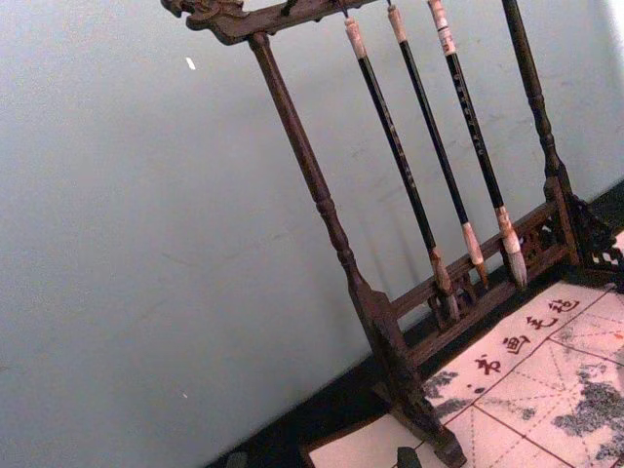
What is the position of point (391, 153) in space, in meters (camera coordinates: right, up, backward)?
(0.085, 0.081, -0.418)

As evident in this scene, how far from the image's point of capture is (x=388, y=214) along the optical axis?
1.416ft

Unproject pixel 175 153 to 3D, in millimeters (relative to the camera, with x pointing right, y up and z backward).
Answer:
(-122, 66, -341)

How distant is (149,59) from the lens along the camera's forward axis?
320 mm

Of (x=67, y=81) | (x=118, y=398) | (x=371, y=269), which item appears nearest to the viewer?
(x=67, y=81)

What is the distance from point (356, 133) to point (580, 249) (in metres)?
0.23

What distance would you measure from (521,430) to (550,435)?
0.61 inches

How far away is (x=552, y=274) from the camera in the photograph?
34.3 cm

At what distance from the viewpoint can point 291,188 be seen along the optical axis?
0.39m

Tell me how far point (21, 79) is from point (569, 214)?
0.46 meters

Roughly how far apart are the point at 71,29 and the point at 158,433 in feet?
1.23

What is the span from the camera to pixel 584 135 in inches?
20.33

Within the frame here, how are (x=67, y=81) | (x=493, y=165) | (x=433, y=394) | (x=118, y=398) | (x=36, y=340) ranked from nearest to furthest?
(x=433, y=394), (x=67, y=81), (x=36, y=340), (x=118, y=398), (x=493, y=165)

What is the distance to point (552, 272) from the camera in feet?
1.13

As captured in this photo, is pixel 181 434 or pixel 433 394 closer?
pixel 433 394

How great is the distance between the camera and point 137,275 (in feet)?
1.15

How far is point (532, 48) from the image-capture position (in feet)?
1.50

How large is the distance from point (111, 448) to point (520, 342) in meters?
0.38

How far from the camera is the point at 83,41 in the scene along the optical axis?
0.989ft

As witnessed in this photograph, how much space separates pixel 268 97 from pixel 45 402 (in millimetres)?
345

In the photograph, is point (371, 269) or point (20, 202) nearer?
point (20, 202)

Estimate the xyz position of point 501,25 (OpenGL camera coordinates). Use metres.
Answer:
(0.215, 0.232, -0.436)

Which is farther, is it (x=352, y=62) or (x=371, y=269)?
(x=371, y=269)
